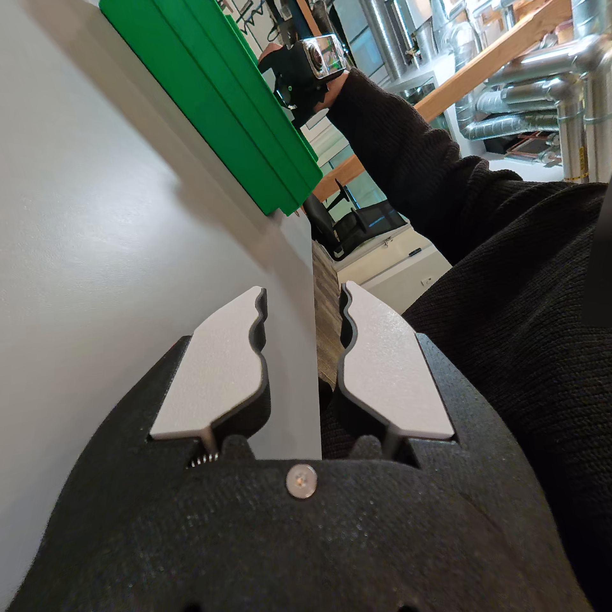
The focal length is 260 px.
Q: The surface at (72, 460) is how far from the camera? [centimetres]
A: 8.6 centimetres.
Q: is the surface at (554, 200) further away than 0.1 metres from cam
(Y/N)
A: Y.
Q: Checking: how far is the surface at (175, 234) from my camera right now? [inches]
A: 7.5 inches.
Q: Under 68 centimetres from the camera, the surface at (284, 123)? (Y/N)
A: Y.
